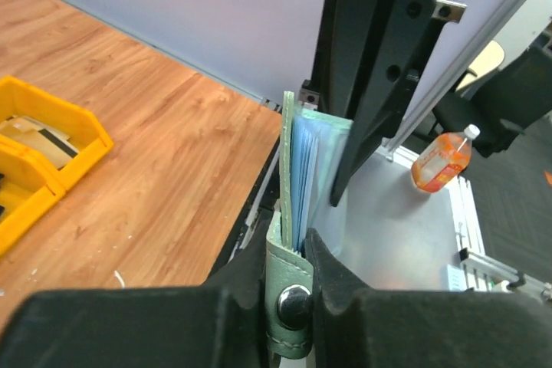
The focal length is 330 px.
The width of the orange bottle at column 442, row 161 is 10.0 centimeters.
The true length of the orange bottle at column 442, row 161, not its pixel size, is 20.4 centimeters.
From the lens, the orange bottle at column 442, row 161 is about 82.0 centimeters away.
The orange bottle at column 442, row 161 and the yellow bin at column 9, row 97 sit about 88.5 centimeters from each other.
